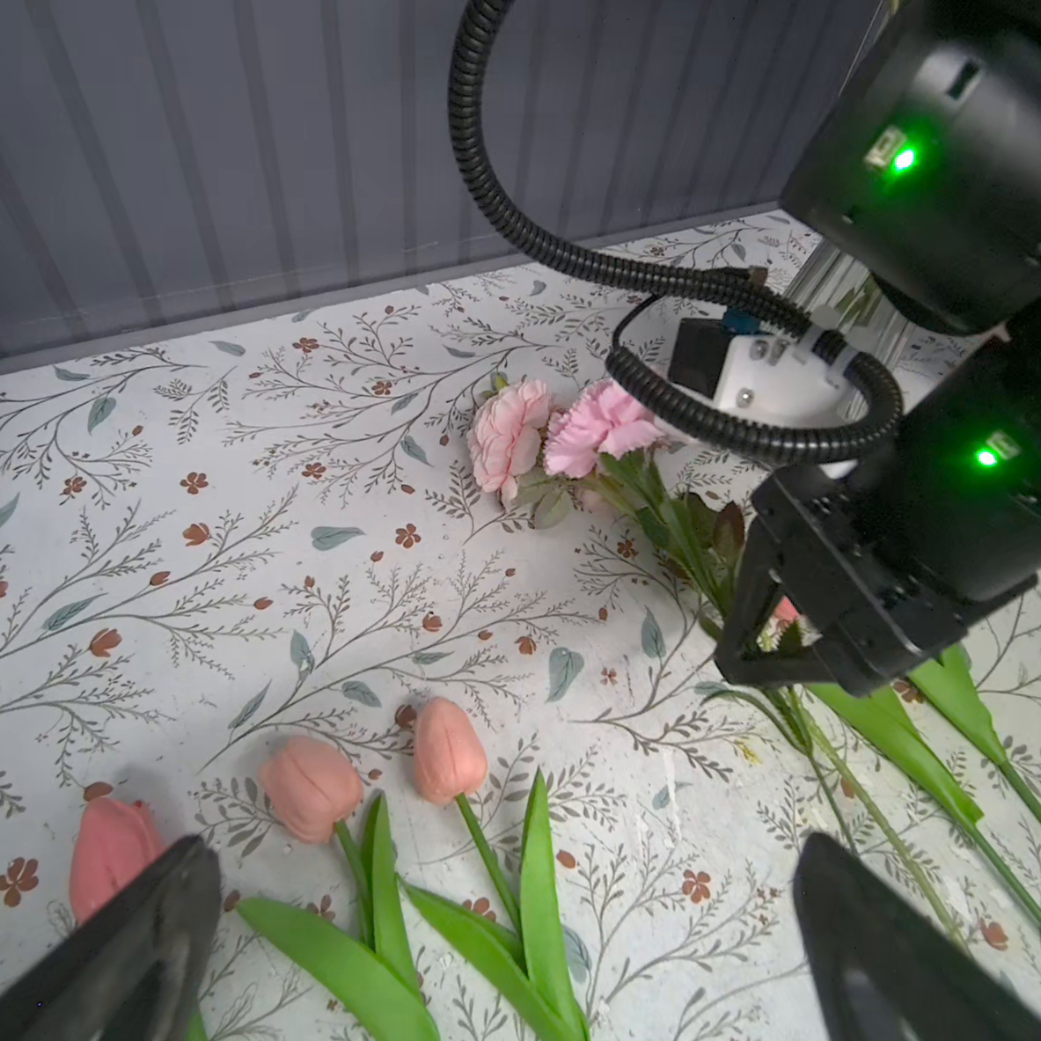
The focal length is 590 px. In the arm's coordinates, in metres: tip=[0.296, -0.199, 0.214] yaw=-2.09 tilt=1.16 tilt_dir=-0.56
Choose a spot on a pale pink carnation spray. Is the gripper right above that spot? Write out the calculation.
Pale pink carnation spray: pixel (603, 425)
Where the gripper would land: (458, 974)
Offset right in the picture: about 0.075 m
Offset up in the picture: about 0.249 m
Picture right, in the arm's axes = (cos(yaw), sin(yaw)) = (cos(-2.09), sin(-2.09)) = (-0.496, -0.868)
Picture up, in the arm's axes = (-sin(yaw), cos(yaw)) = (0.868, -0.496)
Move = offset right * picture right + offset up * picture up = 0.075 * (-0.496, -0.868) + 0.249 * (0.868, -0.496) = (0.179, -0.189) m
Goal = tip + move = (0.296, -0.199) + (0.179, -0.189) = (0.475, -0.388) m
Length of the move = sqrt(0.179^2 + (-0.189)^2) = 0.260 m
Lined up (within 0.02 m)? 0.260 >= 0.02, so no
